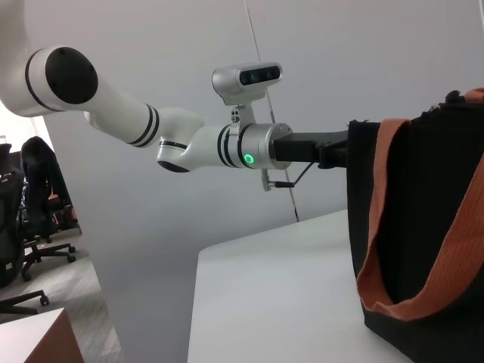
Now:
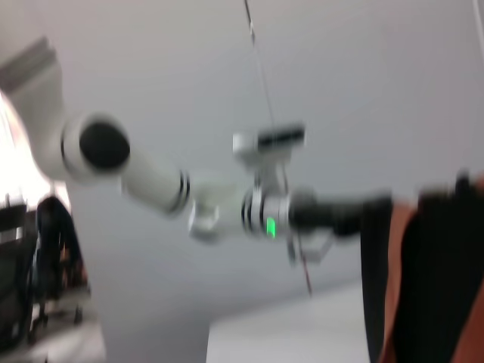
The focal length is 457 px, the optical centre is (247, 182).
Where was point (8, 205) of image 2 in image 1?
out of view
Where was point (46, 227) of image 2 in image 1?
[32, 169]
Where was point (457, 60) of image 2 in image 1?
out of view
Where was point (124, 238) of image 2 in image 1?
[108, 169]
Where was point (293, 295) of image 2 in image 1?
[280, 221]
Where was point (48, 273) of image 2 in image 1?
[37, 214]
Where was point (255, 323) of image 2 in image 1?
[243, 247]
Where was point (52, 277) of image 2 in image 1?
[42, 218]
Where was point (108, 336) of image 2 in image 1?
[99, 264]
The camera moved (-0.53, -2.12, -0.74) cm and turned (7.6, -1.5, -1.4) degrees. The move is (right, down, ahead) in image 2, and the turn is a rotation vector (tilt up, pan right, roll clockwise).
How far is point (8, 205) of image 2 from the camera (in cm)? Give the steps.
In image 1: out of view, so can't triangulate
Depth ≈ 241.2 cm
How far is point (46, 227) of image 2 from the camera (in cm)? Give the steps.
In image 1: (32, 169)
Lens distortion: small
Without the rotation = (32, 169) rotated by (-7.6, 1.5, 1.4) degrees = (45, 225)
Disparity in y = 225 - 227 = -2 px, too small to triangulate
Depth ≈ 360.2 cm
